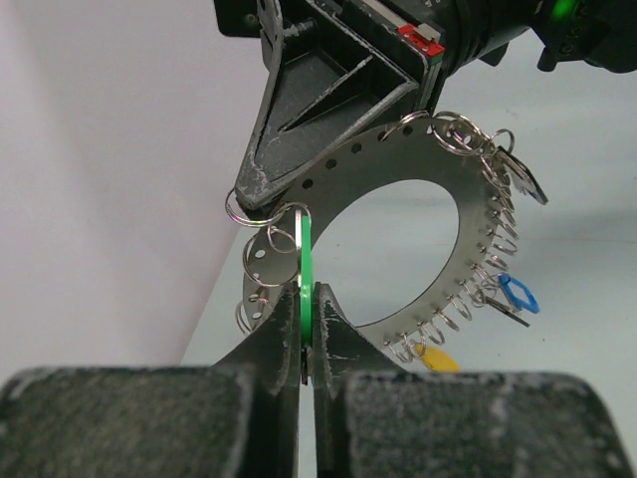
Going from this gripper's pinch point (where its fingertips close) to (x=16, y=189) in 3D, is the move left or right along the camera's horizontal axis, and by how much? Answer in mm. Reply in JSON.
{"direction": "left", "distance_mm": 364}

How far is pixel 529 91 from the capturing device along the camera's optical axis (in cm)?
52.6

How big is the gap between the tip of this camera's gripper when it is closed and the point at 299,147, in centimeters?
5.8

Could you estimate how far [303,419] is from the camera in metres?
0.089

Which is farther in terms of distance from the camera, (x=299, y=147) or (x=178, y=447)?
(x=299, y=147)

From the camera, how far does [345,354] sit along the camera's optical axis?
8.6 cm

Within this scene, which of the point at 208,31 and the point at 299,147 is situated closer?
the point at 299,147

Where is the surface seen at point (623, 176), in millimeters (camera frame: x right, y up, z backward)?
(298, 61, -417)

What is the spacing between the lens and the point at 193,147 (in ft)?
2.252

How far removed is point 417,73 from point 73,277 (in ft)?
1.813

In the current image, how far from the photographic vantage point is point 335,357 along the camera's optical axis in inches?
3.32

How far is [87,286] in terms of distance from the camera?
57.7cm

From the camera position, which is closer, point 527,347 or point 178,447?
point 178,447

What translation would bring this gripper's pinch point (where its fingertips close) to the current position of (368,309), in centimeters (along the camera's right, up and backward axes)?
(6.3, -6.6, -36.9)

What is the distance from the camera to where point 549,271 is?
41.6 centimetres

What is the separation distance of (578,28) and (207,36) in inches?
24.18

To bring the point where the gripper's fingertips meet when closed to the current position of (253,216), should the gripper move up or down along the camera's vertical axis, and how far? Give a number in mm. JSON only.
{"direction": "up", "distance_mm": 28}

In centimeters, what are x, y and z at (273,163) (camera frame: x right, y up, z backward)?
(-1.7, 2.9, -16.3)

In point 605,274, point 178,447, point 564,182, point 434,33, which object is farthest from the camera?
point 564,182

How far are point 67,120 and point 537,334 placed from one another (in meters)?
0.602

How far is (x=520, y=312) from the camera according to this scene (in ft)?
1.356

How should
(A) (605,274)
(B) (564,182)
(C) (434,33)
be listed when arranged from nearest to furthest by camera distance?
(C) (434,33) → (A) (605,274) → (B) (564,182)

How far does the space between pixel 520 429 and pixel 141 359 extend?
690 millimetres

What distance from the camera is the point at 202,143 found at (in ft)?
2.291

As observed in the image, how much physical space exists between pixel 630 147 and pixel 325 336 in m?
0.466

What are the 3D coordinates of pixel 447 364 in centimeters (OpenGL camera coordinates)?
(12.9, -12.6, -43.0)

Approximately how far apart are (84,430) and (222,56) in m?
0.773
